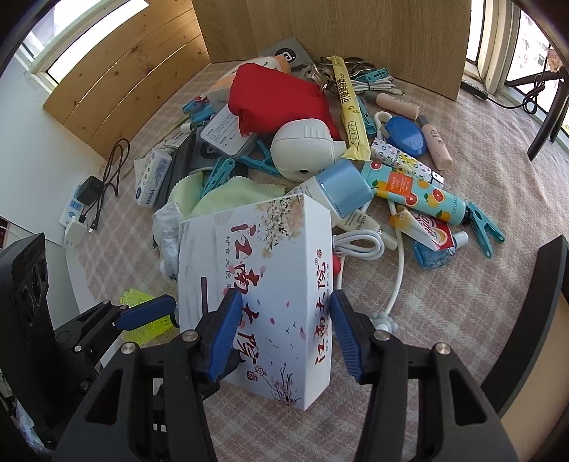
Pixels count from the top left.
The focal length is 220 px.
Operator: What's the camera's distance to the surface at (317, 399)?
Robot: It's 5.8 in away.
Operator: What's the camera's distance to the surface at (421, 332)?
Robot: It's 5.6 in away.
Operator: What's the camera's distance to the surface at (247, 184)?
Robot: It's 8.4 in away.
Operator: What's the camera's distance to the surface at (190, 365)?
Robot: It's 2.4 in away.
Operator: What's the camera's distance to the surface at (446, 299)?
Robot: It's 5.7 in away.
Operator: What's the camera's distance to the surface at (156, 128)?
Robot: It's 14.1 in away.
